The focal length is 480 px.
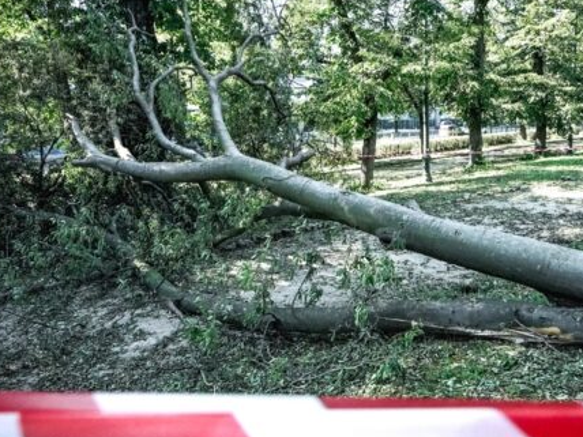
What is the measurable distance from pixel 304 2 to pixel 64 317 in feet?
39.9

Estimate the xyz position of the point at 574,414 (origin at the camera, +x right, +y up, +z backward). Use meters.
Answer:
(0.66, -0.46, -1.05)

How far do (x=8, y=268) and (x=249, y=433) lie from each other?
6775 millimetres

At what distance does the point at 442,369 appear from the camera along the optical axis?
9.95 feet

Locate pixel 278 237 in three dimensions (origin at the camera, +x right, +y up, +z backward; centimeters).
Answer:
(-19, -34, -879)

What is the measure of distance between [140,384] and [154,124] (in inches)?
122

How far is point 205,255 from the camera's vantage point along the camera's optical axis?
5730mm

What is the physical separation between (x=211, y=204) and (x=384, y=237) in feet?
16.1

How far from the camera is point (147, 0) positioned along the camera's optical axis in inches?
398

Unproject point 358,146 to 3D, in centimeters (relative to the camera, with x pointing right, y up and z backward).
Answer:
(285, 299, -1979)

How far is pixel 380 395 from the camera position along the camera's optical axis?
2.92 m

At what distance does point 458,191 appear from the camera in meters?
12.0

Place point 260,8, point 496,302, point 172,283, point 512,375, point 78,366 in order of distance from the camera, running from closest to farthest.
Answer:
1. point 512,375
2. point 496,302
3. point 78,366
4. point 172,283
5. point 260,8

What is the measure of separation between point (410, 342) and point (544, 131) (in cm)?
2299

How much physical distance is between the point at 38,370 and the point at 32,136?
510cm

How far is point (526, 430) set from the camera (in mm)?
1067

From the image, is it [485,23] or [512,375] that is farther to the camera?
[485,23]

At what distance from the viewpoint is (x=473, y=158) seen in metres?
19.6

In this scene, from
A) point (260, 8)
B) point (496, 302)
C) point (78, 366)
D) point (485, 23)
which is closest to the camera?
point (496, 302)

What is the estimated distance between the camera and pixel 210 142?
8.99 meters

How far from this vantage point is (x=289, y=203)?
15.1 feet

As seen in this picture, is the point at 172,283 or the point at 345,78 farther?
the point at 345,78

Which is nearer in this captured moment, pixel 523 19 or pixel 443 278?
pixel 443 278
